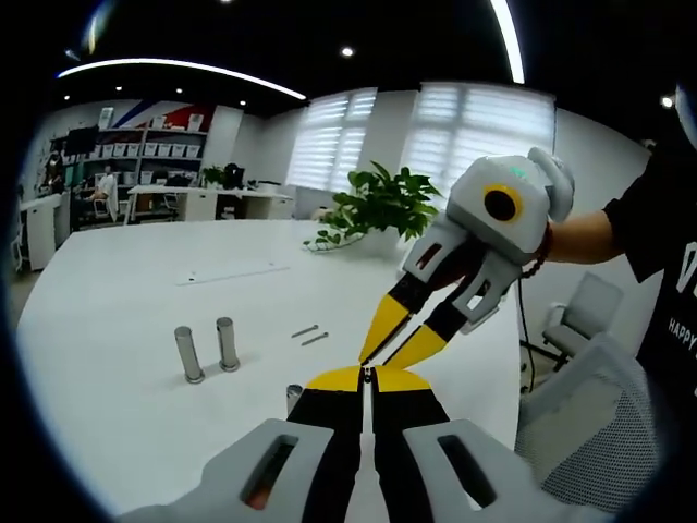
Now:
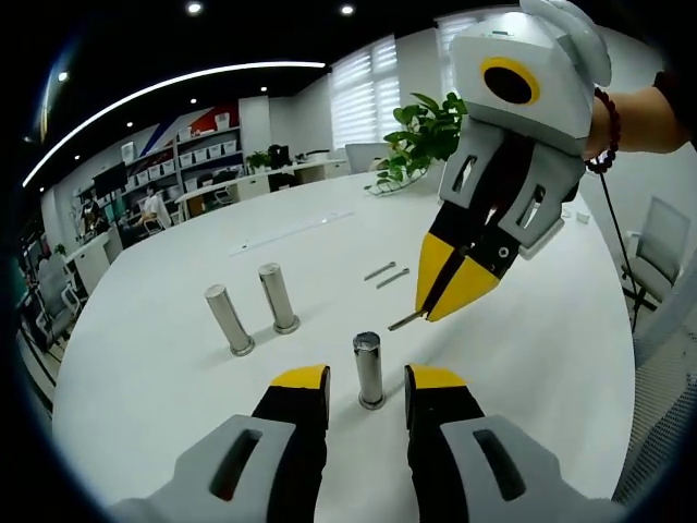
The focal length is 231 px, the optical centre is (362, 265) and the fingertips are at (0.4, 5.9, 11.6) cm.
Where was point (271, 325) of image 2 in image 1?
[218, 362]
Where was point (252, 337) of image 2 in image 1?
[202, 369]
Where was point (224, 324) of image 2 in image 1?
[184, 355]
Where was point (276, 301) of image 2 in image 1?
[226, 347]
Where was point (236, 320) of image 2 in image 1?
[194, 354]
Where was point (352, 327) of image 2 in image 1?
[283, 377]
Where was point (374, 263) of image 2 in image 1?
[300, 322]
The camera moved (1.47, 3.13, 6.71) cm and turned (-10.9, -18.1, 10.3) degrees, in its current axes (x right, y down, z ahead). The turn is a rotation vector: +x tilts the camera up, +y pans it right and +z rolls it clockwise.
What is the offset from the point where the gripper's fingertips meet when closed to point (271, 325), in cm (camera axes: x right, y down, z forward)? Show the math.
In image 1: (218, 362)
Lens distortion: too large to triangulate
Estimated depth ~ 21.0 cm
Right of the camera ~ -8.9 cm
Down from the camera ~ 5.9 cm
From the fingertips = (right, down, depth) - fingertips = (-8.9, 5.9, 21.0) - (0.4, 5.9, 11.6) = (-9.3, 0.0, 9.4) cm
Between the fingers? no
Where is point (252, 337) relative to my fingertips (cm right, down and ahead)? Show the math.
In image 1: (202, 369)
Lens distortion: too large to triangulate
Estimated depth ~ 19.6 cm
Right of the camera ~ -10.6 cm
Down from the camera ~ 6.9 cm
From the fingertips = (right, down, depth) - fingertips = (-10.6, 6.9, 19.6) - (0.4, 5.9, 11.6) = (-11.0, 1.0, 8.0) cm
Between the fingers? no
